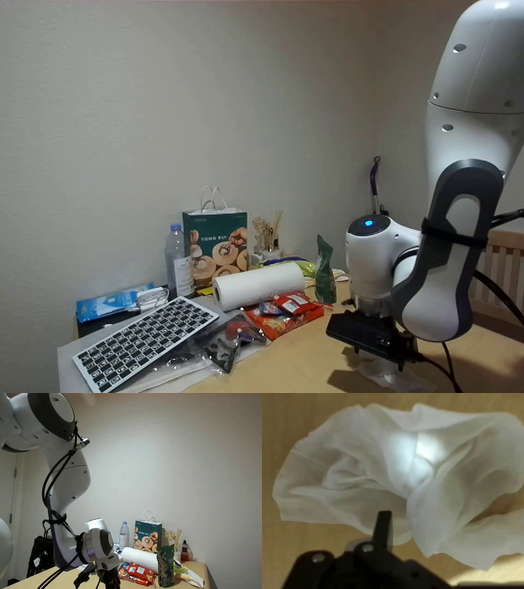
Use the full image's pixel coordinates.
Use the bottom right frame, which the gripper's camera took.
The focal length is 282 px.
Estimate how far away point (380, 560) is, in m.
0.107
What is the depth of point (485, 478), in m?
0.157
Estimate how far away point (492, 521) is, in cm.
17.7
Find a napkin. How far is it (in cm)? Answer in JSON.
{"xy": [434, 483], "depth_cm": 14.7}
